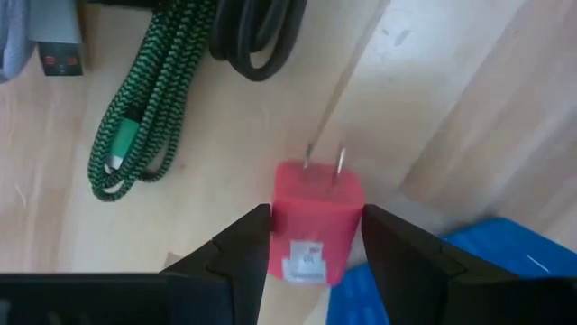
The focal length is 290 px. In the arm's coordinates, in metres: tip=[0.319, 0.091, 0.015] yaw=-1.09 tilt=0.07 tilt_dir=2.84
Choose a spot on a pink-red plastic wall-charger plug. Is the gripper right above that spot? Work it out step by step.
Pink-red plastic wall-charger plug: pixel (315, 221)
Going straight down, the gripper lands at: (317, 215)
Gap right in the picture ~ -0.001 m
Gap up in the picture ~ 0.003 m
Picture right, in the arm's axes = (cos(yaw), sin(yaw)) = (cos(-1.09), sin(-1.09)) = (0.462, -0.887)
Picture up, in the arm's axes = (-sin(yaw), cos(yaw)) = (0.887, 0.462)
Move = gap right * picture right + gap up * picture up = -0.001 * (0.462, -0.887) + 0.003 * (0.887, 0.462) = (0.002, 0.002) m
Target = tip + move = (0.319, 0.091) + (0.002, 0.002) = (0.321, 0.093) m
Distance to move = sqrt(0.002**2 + 0.002**2) = 0.003 m
Lined up (within 0.02 m)? 0.003 < 0.02, so yes
